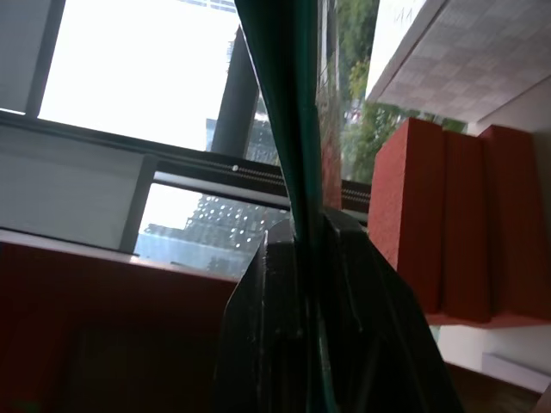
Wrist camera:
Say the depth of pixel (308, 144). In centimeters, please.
6.5
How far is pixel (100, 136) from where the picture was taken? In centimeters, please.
78.5
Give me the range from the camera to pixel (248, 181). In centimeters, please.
80.0
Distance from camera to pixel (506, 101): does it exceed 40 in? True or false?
False
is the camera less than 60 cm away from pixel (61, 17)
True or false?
False
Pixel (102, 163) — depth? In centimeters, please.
76.3
